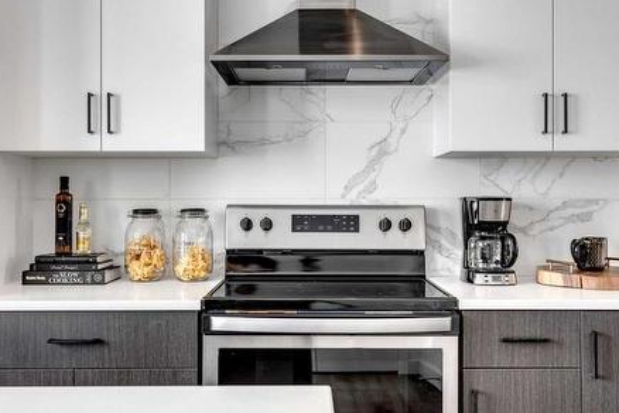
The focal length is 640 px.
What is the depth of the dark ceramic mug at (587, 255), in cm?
232.2
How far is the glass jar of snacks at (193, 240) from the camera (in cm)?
246.5
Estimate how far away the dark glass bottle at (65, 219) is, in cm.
250.8
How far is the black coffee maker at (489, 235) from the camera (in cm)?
242.4
